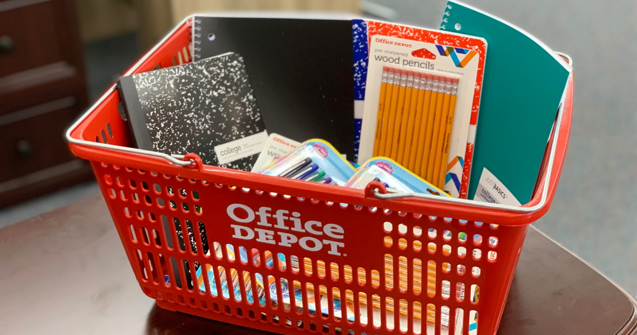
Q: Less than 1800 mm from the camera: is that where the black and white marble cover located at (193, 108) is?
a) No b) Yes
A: b
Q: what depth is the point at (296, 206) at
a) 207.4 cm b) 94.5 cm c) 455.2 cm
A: b
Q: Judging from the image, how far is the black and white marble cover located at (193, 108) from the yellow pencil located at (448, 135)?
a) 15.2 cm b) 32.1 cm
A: b
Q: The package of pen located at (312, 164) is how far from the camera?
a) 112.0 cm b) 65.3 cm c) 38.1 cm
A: a
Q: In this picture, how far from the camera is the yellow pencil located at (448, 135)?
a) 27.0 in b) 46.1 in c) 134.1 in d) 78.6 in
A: b
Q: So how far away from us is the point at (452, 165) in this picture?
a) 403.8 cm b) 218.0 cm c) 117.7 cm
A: c
